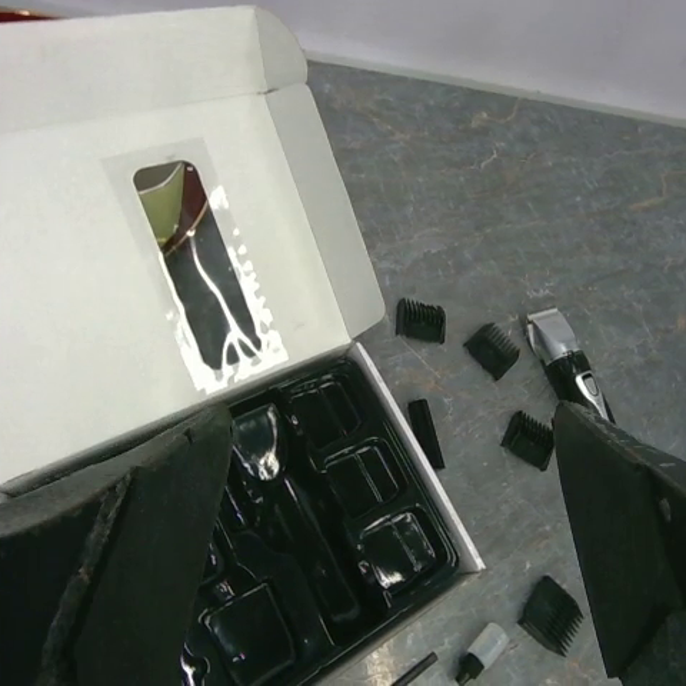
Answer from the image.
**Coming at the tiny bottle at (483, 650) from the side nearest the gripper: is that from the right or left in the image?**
Left

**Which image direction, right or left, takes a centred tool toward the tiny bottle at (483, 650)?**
Right

